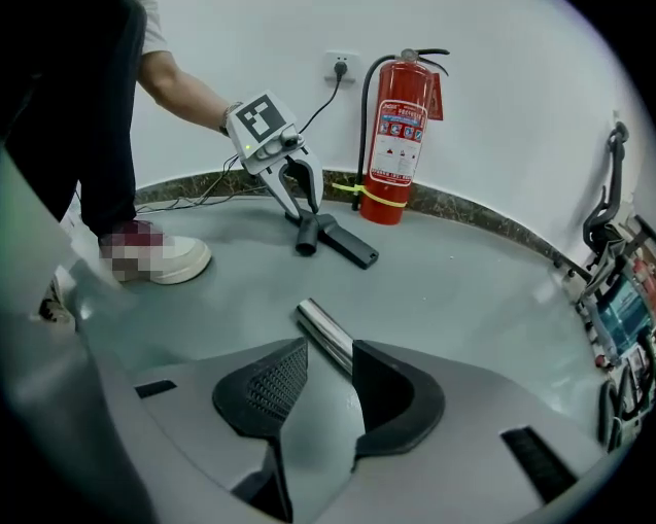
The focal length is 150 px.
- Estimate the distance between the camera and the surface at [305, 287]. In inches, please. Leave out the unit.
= 9.6
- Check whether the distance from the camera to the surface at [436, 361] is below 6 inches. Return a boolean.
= True
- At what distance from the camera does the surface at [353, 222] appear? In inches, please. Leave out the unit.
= 16.2
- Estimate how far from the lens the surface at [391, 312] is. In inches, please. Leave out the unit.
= 8.7
